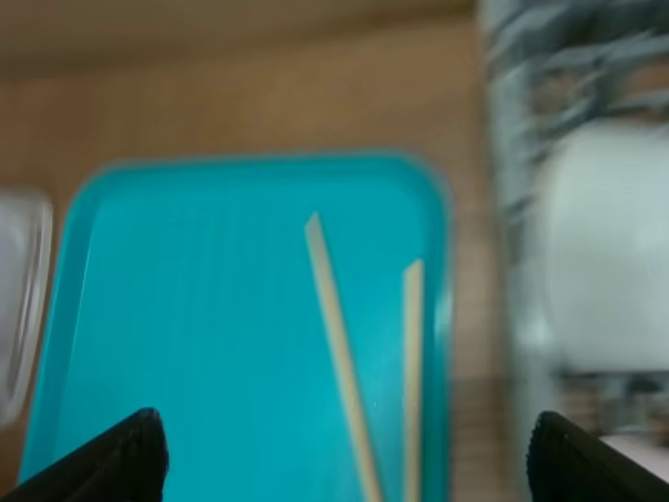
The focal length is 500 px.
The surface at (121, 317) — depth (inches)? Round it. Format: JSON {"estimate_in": 15}
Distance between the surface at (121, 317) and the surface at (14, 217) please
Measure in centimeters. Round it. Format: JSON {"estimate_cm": 12}
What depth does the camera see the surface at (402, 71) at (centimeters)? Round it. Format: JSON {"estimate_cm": 37}
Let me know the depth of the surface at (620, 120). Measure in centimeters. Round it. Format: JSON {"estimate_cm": 31}
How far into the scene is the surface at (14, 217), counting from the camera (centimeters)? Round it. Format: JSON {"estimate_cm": 40}
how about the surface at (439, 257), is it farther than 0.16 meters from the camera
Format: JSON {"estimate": true}
